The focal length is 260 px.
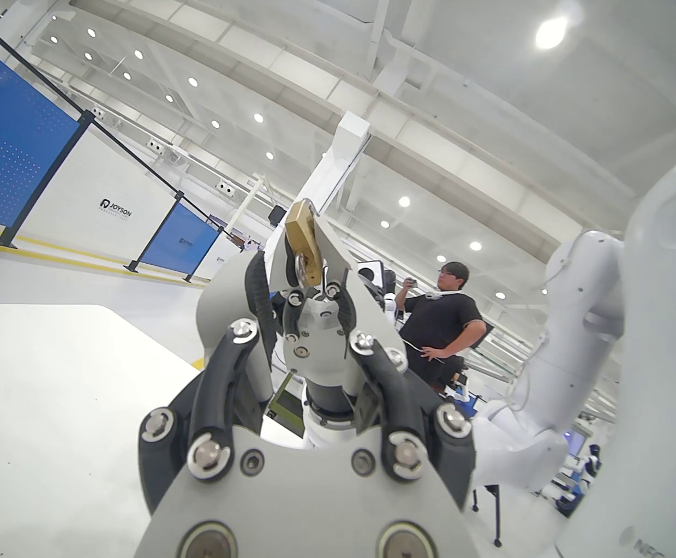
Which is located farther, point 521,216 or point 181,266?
point 521,216

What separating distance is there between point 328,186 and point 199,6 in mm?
6453

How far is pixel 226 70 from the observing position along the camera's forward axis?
7184 millimetres

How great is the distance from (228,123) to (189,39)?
2.52 metres

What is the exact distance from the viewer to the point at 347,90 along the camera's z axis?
6877 mm

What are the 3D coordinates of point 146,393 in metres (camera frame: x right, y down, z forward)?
(-0.318, 0.192, 0.399)

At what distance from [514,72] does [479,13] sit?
140.2 cm

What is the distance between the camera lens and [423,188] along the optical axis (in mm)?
7794

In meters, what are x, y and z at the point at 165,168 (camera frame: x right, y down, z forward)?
(-5.466, -3.505, 7.719)

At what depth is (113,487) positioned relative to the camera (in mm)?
236

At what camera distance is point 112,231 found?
2.45 m

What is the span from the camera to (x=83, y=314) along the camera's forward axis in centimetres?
46.7

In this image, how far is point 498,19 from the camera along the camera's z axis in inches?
185.17

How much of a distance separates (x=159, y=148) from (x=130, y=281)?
734.6 centimetres

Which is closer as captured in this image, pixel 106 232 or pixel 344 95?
pixel 106 232

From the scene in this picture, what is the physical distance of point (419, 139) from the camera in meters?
6.92

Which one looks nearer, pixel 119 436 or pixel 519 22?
pixel 119 436

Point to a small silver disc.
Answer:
(300, 266)
